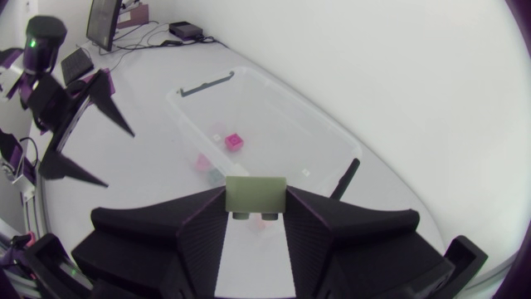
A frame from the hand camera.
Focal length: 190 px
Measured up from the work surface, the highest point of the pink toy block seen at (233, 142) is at 0.9 inches.
